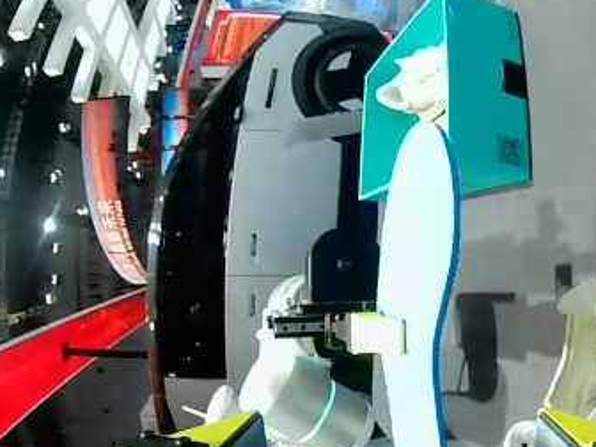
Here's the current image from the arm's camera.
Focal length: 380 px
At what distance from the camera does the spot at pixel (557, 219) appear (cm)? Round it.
Approximately 39 centimetres.

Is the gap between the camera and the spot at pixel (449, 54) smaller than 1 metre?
Yes.

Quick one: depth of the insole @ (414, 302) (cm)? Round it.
Approximately 20 centimetres.

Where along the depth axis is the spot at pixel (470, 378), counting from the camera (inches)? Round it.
Approximately 22 inches.

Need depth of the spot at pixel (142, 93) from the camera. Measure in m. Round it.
Approximately 6.11 metres.

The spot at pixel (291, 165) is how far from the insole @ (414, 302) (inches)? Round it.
Approximately 103 inches.

